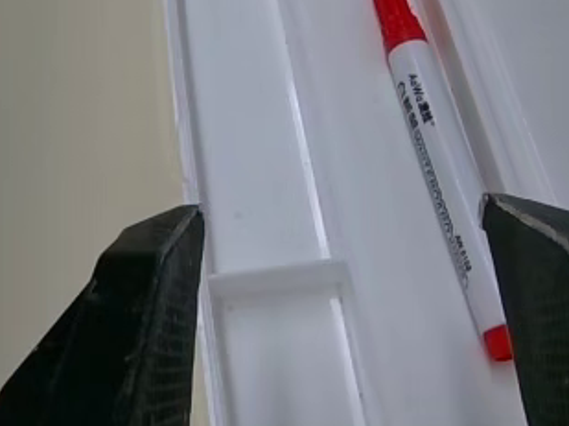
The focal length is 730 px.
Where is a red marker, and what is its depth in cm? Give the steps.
Position in the image: (429, 115)
Opposite edges: (422, 173), (471, 156)
Apparent size = √((471 - 422)² + (173 - 156)²) = 52 px
Physical size ≈ 1.5 cm
Distance = focal length × physical size / apparent size = 730 × 1.5 / 52 = 21.1 cm
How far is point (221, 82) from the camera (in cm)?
22.5
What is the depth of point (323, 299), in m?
0.194
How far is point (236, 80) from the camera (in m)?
0.226
